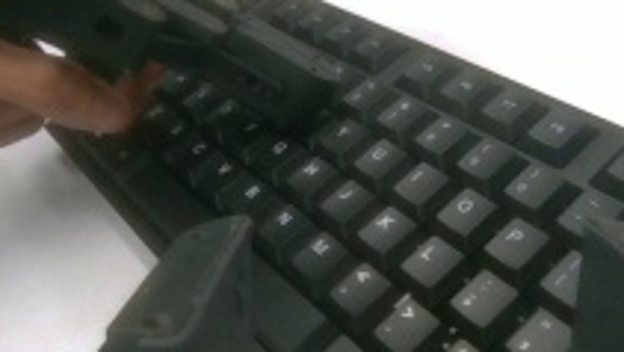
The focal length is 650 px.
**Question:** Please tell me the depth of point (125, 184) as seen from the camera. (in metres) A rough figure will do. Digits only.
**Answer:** 0.25

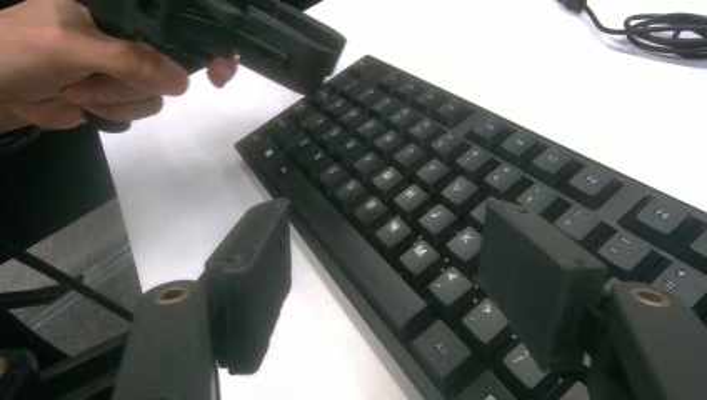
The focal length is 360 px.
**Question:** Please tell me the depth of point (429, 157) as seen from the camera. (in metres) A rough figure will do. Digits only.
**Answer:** 0.20

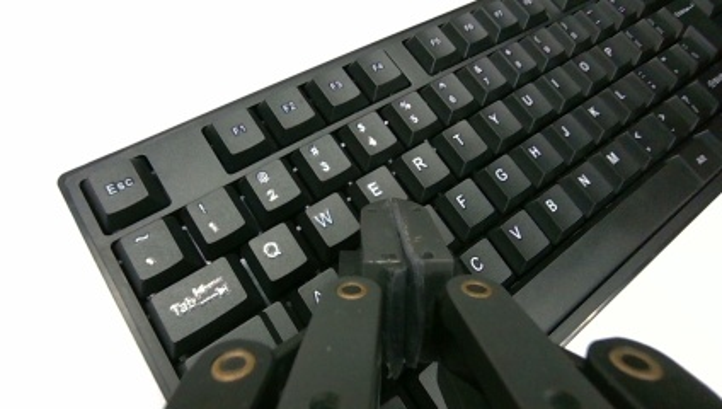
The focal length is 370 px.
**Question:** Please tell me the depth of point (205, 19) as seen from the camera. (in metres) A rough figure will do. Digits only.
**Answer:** 0.16

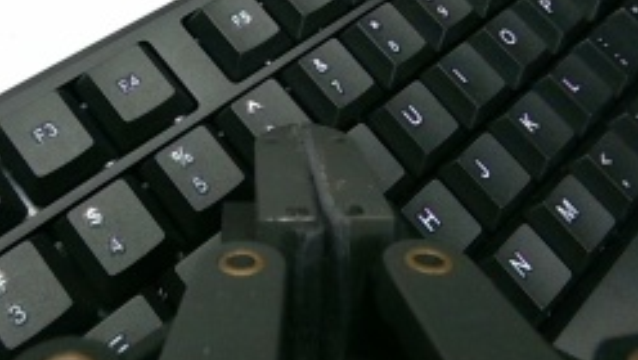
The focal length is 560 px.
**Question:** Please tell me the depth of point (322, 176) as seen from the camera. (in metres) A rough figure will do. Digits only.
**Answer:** 0.08

